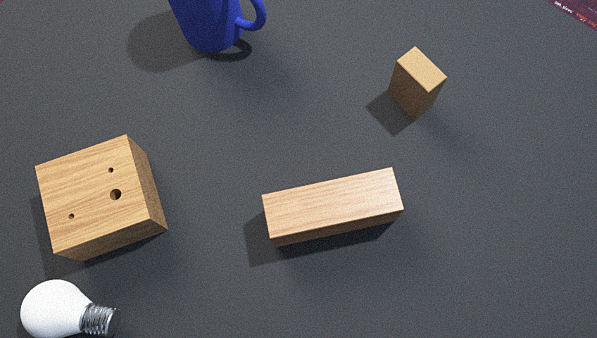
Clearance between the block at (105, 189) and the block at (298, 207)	9.9cm
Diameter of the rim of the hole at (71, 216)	0.5cm
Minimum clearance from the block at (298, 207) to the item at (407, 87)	7.4cm
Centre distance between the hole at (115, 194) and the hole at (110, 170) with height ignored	2.4cm
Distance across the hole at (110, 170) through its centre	0.5cm
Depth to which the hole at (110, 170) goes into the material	0.8cm
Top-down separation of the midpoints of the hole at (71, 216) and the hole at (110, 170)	5.2cm
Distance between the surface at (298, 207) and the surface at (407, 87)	15.7cm
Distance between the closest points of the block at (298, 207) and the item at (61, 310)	14.7cm
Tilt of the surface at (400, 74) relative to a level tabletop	90°
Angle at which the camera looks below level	73°
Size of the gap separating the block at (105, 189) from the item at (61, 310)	2.0cm
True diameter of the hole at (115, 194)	1.1cm
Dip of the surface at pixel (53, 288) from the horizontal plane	47°
